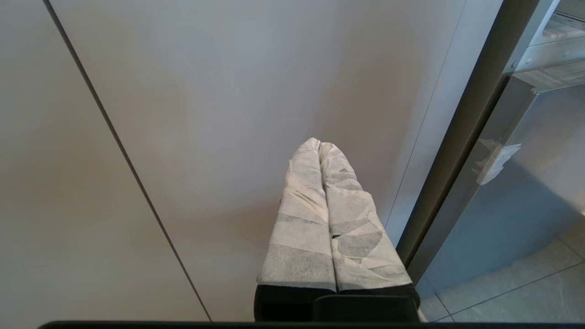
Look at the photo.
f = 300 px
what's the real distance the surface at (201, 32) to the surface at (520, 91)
approx. 467 mm
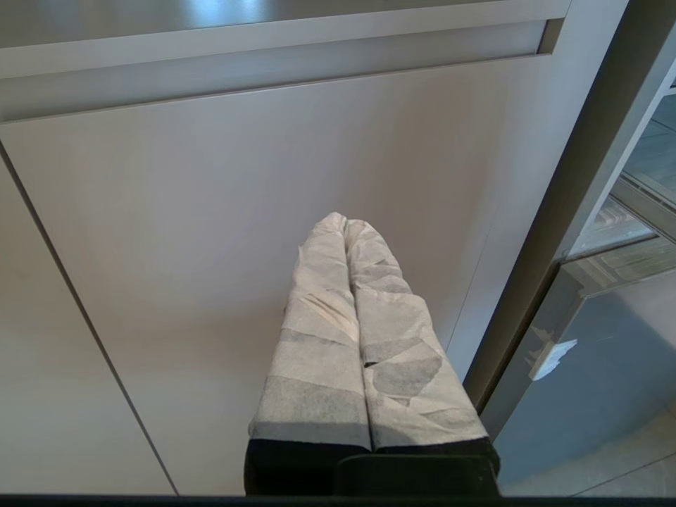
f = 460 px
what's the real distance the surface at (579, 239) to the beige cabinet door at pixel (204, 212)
approx. 490 mm
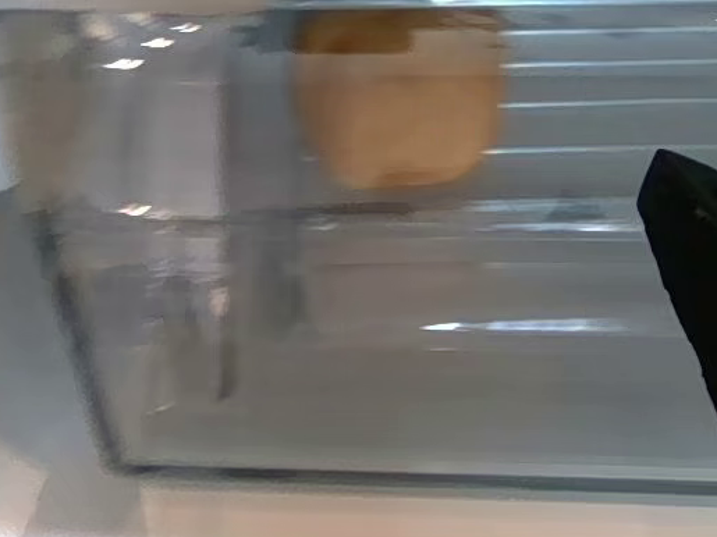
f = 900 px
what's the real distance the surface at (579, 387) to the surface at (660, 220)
approx. 105 mm
